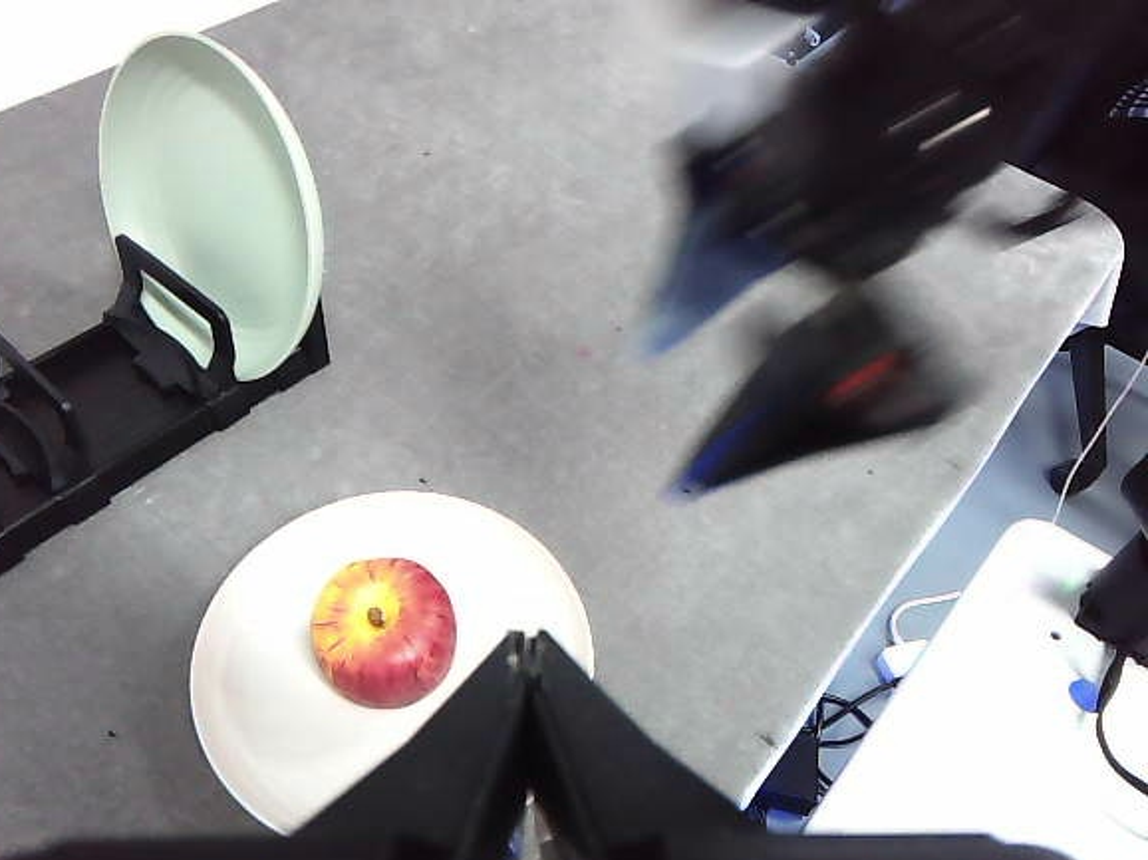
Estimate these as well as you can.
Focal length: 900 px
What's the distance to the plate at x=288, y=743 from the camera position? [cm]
45 centimeters
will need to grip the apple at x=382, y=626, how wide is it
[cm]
8 centimeters
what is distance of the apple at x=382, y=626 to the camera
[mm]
461 millimeters
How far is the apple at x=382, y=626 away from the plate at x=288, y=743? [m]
0.07 meters
